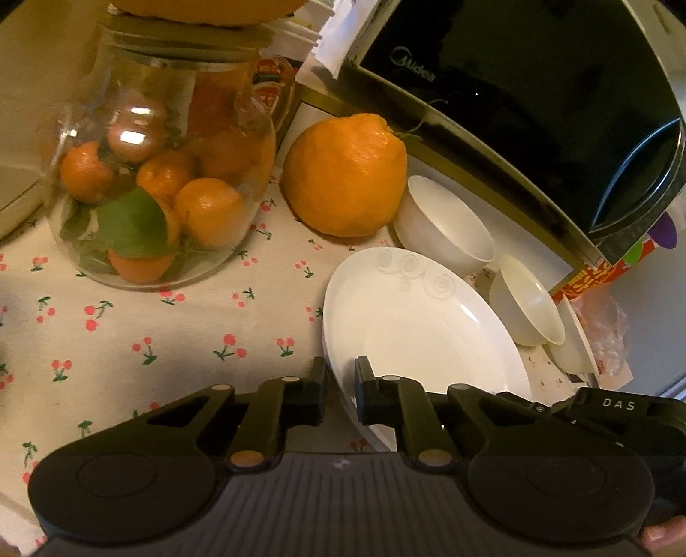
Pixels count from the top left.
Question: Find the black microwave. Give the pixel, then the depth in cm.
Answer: (x=536, y=94), 19 cm

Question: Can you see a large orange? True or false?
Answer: true

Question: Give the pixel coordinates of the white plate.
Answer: (x=412, y=321)

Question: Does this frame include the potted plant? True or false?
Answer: false

